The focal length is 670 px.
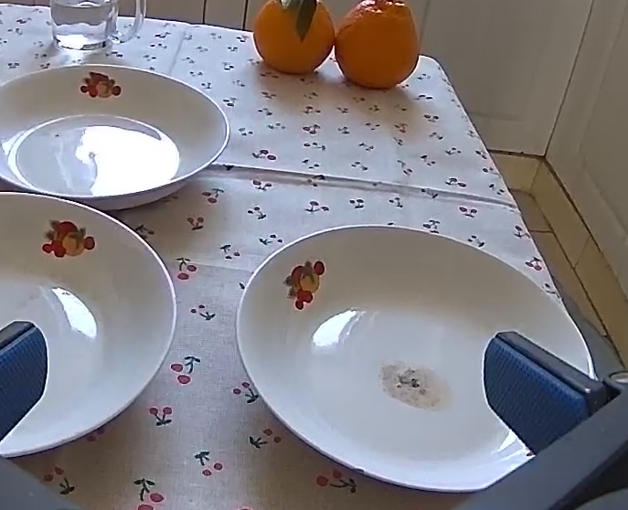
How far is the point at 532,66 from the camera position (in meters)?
1.440

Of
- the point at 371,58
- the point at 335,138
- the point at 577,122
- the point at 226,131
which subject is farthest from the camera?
the point at 577,122

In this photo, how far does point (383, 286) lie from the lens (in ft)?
1.267

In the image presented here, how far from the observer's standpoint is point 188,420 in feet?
0.989

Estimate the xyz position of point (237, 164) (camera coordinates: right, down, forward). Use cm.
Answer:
(-5.6, -6.6, 48.9)

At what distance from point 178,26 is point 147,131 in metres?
0.244

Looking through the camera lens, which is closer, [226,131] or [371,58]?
[226,131]

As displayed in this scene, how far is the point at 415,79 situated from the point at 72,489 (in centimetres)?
54.9

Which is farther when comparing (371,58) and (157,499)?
(371,58)

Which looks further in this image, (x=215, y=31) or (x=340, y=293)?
(x=215, y=31)

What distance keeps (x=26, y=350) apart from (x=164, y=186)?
29.0 centimetres

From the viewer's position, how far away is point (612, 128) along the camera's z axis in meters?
1.284

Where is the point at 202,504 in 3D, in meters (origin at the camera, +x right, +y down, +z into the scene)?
(-0.044, 0.104, 0.267)

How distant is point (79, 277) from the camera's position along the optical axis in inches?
13.75

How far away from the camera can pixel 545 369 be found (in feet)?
0.371

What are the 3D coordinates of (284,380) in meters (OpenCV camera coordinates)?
(-0.014, 0.061, 0.328)

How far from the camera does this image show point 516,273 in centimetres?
38.2

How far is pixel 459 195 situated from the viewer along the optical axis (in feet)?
1.671

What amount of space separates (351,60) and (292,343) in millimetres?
359

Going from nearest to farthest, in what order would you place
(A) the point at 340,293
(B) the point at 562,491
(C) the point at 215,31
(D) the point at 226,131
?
(B) the point at 562,491 → (A) the point at 340,293 → (D) the point at 226,131 → (C) the point at 215,31

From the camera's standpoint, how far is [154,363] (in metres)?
0.285

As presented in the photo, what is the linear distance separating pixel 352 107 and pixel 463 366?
320mm

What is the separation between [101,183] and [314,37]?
0.271m
